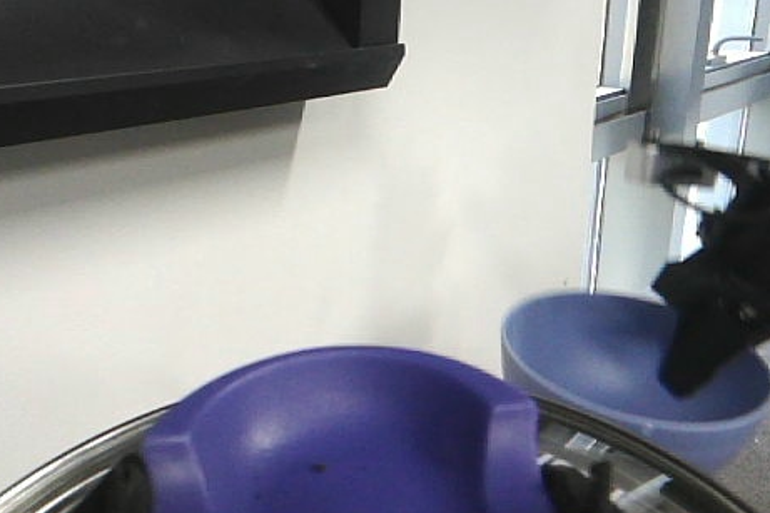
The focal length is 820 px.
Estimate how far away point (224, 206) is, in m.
0.470
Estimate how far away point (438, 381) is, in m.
0.130
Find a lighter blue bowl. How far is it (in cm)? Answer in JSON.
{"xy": [583, 351], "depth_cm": 55.3}
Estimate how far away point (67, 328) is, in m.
0.414
